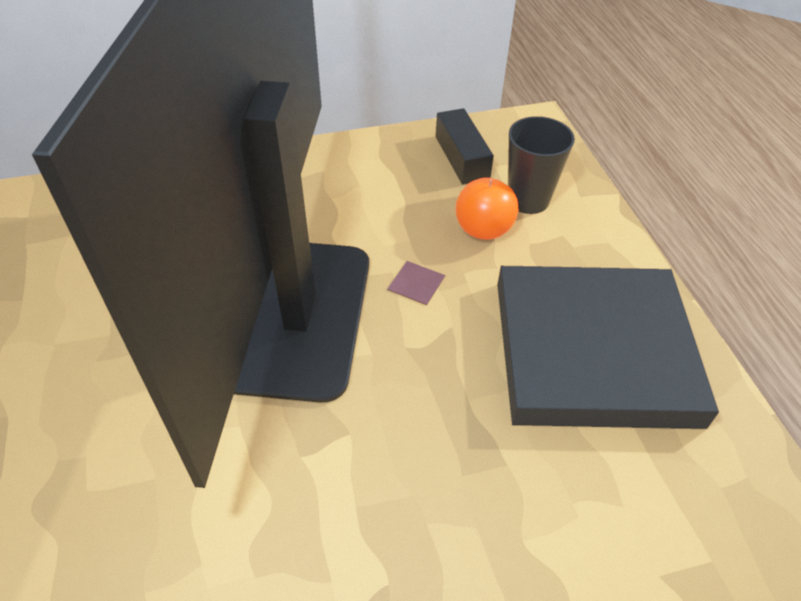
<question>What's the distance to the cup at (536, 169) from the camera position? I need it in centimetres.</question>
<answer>82 centimeters.</answer>
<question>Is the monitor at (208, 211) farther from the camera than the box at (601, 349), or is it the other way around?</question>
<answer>The box.</answer>
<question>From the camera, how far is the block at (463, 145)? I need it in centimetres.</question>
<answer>90 centimeters.</answer>
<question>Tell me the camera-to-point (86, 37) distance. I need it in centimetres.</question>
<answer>102 centimeters.</answer>
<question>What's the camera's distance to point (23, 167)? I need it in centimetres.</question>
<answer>115 centimeters.</answer>
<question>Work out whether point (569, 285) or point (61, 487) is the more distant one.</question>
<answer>Point (569, 285).</answer>
